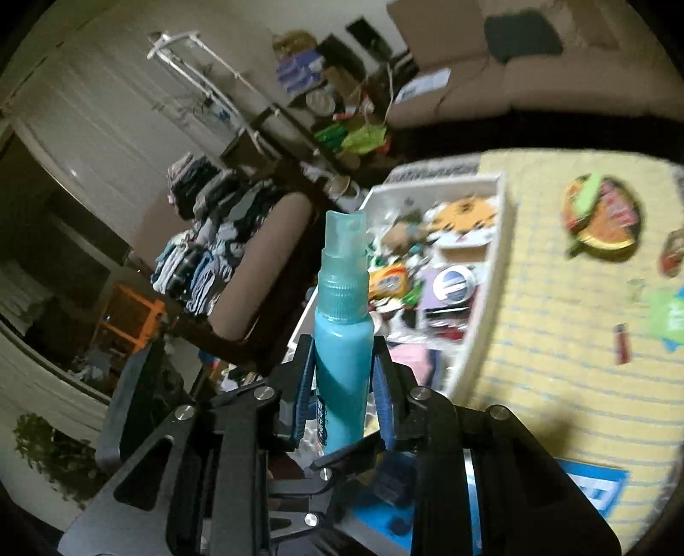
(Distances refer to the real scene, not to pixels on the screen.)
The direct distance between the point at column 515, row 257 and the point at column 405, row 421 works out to 410 millimetres.
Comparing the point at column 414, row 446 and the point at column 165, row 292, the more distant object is the point at column 165, row 292.
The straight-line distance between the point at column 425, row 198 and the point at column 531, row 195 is 236 millimetres.
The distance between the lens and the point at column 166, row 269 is 1017 millimetres.
